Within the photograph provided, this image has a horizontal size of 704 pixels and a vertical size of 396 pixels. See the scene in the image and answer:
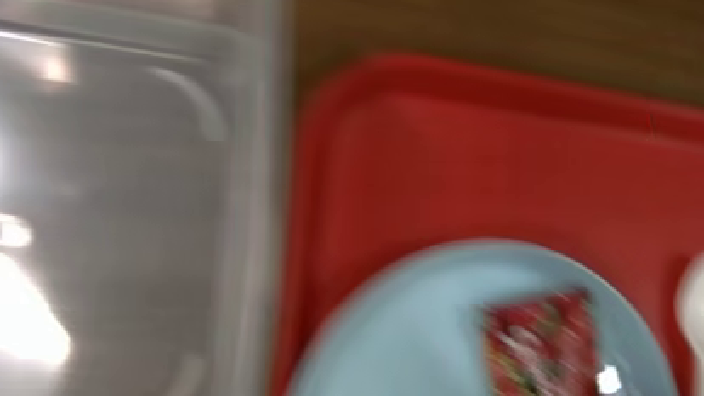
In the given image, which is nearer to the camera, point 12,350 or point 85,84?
point 12,350

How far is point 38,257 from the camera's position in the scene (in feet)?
0.756

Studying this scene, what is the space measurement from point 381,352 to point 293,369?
0.126ft

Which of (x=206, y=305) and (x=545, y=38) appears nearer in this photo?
(x=206, y=305)

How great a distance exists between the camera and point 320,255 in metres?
0.247

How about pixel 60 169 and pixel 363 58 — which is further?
pixel 363 58

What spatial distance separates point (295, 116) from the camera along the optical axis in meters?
0.252

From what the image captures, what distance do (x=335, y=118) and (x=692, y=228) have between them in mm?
201

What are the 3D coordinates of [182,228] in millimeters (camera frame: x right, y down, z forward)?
(-69, 13, 240)

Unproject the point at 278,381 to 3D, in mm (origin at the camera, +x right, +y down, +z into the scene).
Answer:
(-29, 75, 227)

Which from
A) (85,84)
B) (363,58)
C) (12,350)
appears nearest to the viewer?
(12,350)

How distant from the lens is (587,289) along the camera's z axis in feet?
0.808

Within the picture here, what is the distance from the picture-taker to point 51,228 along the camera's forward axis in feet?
0.765

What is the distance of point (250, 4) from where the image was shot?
0.875 ft

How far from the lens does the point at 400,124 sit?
264mm

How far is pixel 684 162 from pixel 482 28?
0.134m

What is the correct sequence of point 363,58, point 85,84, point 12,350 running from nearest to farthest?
point 12,350 → point 85,84 → point 363,58

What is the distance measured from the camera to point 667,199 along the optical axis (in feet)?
0.914

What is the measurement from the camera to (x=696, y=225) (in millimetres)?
278

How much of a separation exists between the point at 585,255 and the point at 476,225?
6.1 centimetres

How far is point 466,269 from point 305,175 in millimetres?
83

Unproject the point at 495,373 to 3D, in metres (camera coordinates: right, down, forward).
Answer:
(0.065, 0.079, 0.238)

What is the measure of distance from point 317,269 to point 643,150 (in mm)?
185
